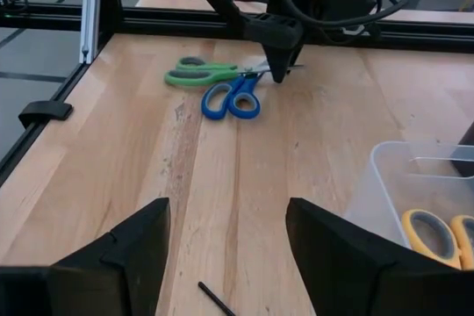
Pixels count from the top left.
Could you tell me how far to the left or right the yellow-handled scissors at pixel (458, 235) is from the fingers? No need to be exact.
Right by 8 inches
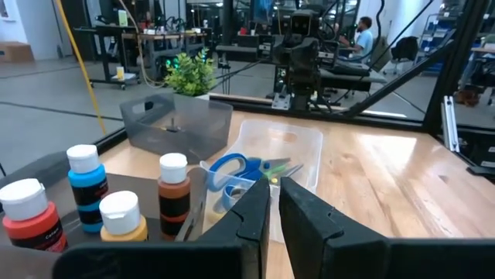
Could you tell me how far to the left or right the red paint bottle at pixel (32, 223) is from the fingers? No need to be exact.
Left by 7 inches
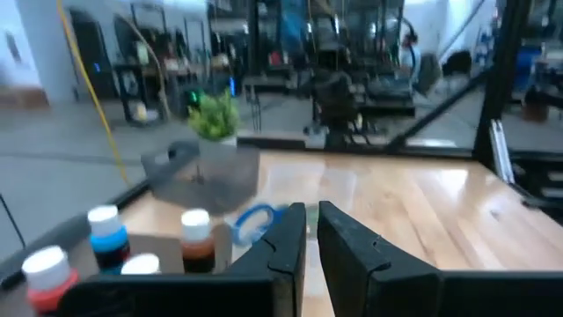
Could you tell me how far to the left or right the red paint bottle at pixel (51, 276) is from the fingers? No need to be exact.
Left by 8 inches
